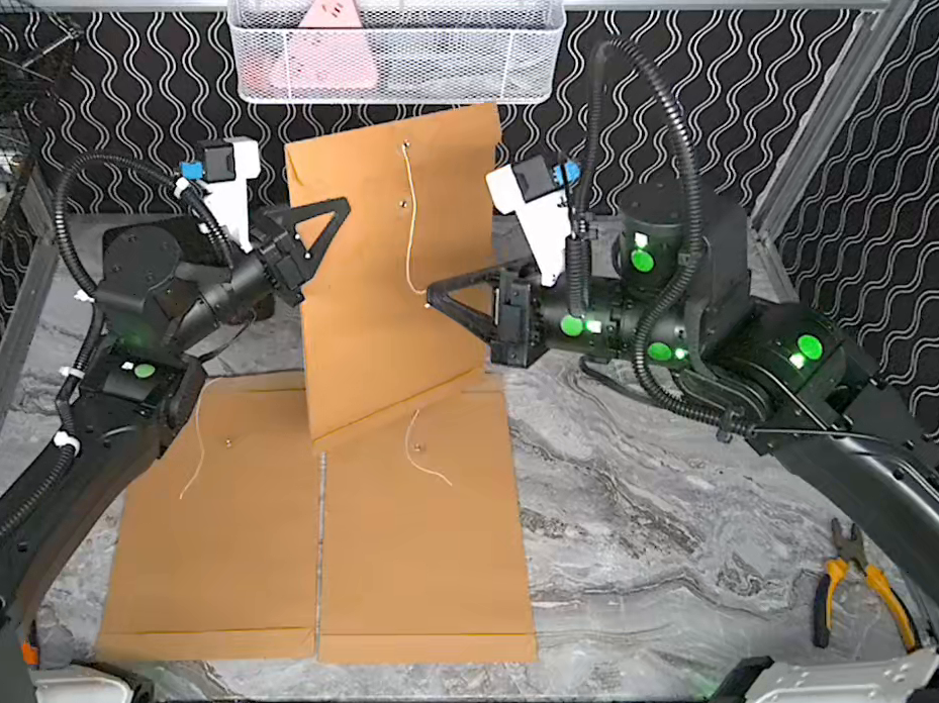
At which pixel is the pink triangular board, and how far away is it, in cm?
(330, 49), 88.0 cm
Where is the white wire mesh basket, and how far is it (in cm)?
(506, 38), 86.3 cm
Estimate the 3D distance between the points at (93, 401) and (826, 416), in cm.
48.3
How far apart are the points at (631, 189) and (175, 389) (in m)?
0.89
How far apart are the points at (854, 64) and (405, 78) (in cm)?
61.5
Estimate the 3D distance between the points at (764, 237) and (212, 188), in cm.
102.0
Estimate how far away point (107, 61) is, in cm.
105.5
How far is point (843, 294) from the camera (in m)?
1.07
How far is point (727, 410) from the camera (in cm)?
43.7
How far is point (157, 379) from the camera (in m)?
0.59
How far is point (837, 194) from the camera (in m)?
1.08
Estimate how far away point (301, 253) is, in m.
0.66
